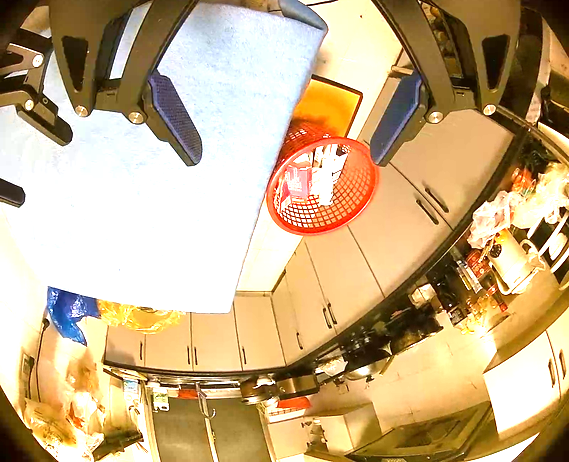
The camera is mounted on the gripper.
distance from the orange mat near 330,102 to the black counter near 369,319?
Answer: 818 millimeters or so.
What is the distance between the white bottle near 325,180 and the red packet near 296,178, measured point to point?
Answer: Straight line: 81 millimeters.
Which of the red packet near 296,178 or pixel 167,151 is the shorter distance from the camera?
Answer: I'd say pixel 167,151.
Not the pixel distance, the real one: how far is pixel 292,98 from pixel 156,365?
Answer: It's about 1692 millimeters.
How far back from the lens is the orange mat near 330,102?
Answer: I'd say 413 millimeters.
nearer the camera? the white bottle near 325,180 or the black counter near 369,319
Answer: It looks like the white bottle is nearer.
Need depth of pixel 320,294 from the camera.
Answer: 1212 millimeters or so.
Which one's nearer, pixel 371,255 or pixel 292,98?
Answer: Pixel 292,98 is the nearer one.
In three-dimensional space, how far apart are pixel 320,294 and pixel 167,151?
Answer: They're about 1137 millimeters apart.
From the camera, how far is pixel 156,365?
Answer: Approximately 1098 millimeters.
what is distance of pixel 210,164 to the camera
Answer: Looks like 288 millimeters.
